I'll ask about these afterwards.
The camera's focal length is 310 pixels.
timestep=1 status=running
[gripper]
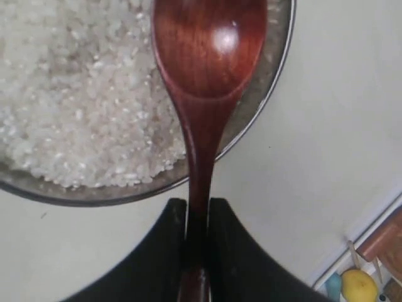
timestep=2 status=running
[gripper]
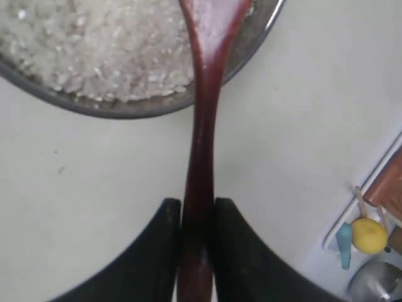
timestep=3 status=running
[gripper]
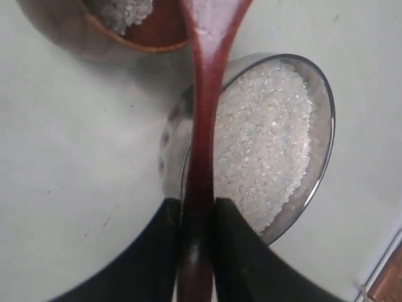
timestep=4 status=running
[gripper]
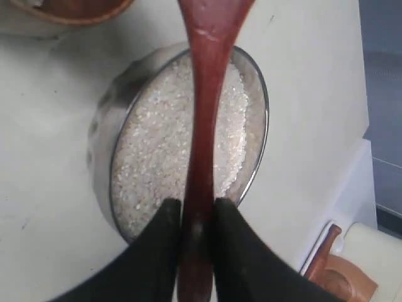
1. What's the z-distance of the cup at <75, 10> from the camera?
13.4 cm
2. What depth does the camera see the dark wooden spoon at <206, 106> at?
9.9 cm
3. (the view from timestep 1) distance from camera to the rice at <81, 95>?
11.8 cm
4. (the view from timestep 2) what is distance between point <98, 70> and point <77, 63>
0.8 cm
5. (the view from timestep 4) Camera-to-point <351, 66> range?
50.2 cm
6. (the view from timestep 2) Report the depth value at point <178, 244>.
10.1 cm
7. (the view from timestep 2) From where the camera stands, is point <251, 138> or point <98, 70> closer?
point <98, 70>
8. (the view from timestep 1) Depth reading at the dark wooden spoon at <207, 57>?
9.7 cm
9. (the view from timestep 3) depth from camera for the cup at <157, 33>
14.9 cm
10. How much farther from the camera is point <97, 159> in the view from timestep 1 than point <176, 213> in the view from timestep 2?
2.6 cm
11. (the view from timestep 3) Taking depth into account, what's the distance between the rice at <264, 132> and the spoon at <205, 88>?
11.6 cm
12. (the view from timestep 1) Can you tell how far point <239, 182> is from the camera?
28.5 cm
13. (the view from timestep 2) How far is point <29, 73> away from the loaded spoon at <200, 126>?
5.7 cm
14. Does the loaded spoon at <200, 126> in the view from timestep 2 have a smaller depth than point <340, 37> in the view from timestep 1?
yes
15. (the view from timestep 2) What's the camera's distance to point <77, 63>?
10.9 cm
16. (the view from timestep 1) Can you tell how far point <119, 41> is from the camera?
11.6 cm
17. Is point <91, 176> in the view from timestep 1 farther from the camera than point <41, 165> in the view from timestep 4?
no
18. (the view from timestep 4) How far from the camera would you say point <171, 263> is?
8.6 cm
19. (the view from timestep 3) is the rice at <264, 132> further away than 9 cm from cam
yes
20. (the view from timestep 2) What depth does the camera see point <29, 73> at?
9.9 cm
